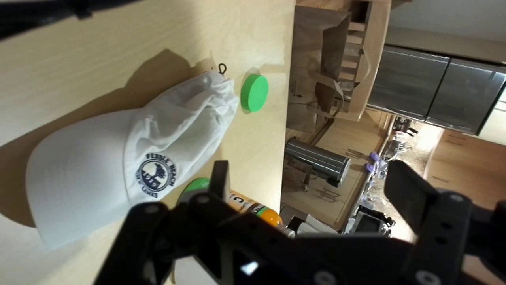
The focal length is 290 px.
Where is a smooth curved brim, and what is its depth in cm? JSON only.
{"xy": [75, 170], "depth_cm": 25.5}
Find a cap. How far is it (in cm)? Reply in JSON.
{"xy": [127, 154], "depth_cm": 28.4}
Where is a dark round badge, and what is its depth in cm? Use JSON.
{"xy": [155, 175], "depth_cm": 31.6}
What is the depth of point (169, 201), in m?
0.439
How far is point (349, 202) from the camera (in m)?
2.962
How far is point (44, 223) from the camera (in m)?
0.241
